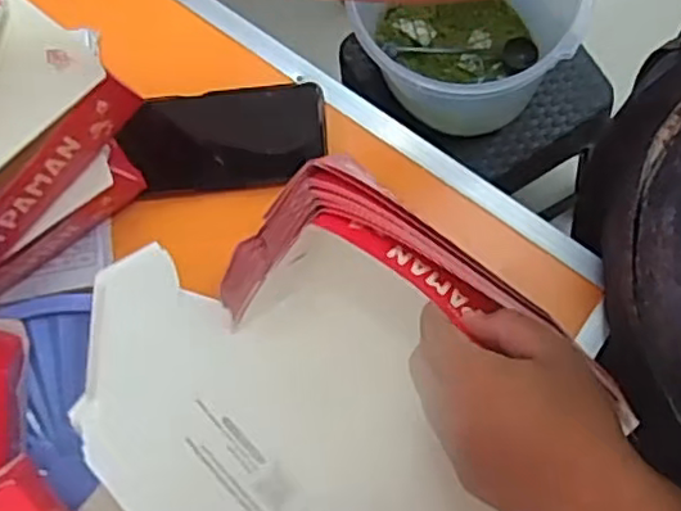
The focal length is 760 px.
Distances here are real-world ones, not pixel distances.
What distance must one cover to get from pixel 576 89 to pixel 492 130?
0.395 ft

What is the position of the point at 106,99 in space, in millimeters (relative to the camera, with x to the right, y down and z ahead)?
(-143, -99, 493)

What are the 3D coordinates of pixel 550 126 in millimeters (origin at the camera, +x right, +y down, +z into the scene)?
(269, -166, 931)

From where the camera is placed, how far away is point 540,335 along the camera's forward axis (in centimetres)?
39.8

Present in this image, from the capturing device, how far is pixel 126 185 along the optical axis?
585mm

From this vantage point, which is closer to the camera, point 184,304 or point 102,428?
point 102,428

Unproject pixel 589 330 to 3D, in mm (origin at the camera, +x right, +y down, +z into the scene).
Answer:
(188, 56, 554)

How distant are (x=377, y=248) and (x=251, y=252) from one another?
10.2cm

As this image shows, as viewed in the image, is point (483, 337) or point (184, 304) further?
point (184, 304)

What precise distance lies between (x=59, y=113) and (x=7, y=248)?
4.17 inches

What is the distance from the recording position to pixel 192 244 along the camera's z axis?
0.586 m

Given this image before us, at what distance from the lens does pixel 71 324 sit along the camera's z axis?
56.4cm

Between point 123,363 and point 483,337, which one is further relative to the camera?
point 123,363

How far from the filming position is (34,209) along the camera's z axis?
0.508m

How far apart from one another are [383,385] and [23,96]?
28.8 centimetres

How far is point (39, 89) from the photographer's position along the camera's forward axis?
47.4 cm

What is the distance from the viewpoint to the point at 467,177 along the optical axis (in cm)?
58.2

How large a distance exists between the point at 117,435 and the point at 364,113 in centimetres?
29.0

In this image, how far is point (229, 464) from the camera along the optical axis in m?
0.470

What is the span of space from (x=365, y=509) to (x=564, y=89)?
634mm

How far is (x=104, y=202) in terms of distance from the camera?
1.845 feet
